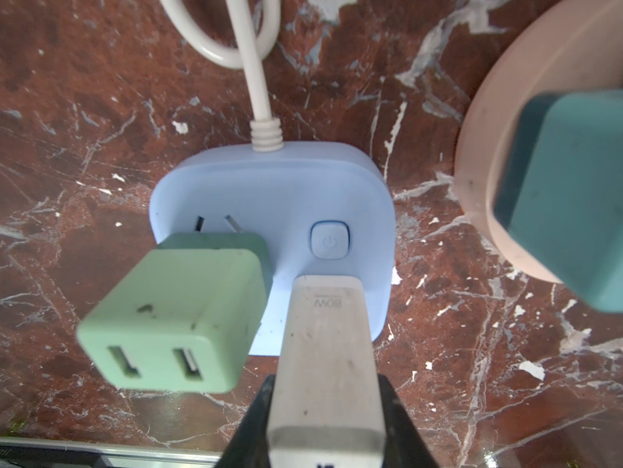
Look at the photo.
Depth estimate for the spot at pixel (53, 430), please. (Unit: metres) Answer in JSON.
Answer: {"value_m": 0.262}
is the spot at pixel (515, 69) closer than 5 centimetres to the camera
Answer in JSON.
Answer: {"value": false}
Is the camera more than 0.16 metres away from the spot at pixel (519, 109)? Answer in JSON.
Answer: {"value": false}
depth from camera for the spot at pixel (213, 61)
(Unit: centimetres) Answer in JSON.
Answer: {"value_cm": 9.9}
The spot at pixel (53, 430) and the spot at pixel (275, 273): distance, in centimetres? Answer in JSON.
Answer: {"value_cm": 32.1}
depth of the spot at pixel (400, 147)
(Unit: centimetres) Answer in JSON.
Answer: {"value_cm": 11.5}
